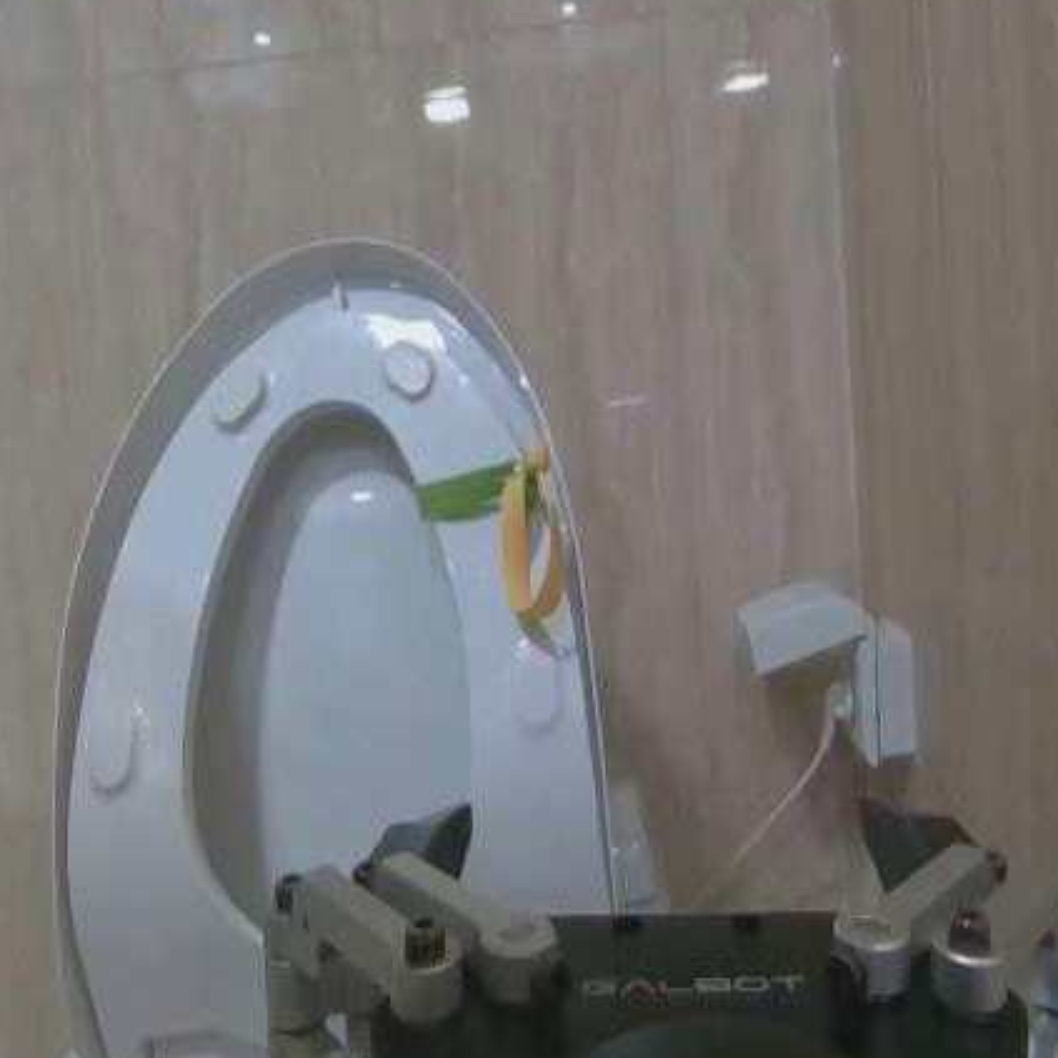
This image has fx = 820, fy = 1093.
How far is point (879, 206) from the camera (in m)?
0.797
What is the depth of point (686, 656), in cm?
92.3
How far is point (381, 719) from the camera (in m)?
0.620
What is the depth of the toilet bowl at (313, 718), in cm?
57.1
